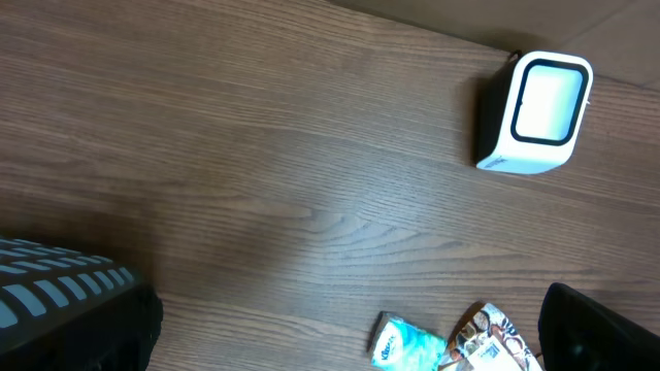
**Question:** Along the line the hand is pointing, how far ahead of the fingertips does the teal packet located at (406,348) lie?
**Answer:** Estimated 6.9 in.

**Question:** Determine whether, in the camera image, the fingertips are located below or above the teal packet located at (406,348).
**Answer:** In the camera image, the fingertips are above the teal packet located at (406,348).

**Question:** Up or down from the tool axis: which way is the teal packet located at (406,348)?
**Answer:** It's down.

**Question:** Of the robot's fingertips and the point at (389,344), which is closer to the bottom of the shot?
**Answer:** The point at (389,344) is closer to the bottom edge than the robot's fingertips.

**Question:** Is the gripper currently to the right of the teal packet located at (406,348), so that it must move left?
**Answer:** No

